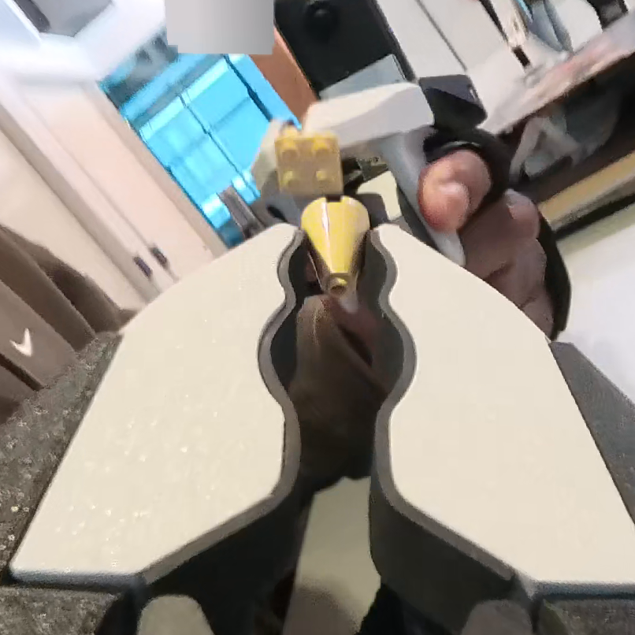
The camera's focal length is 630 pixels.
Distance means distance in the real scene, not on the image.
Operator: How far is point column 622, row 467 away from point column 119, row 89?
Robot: 537.7 centimetres
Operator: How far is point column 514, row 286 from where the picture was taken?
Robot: 23.0 centimetres
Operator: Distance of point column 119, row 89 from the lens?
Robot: 488.4 centimetres
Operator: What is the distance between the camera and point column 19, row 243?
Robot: 38.8 centimetres
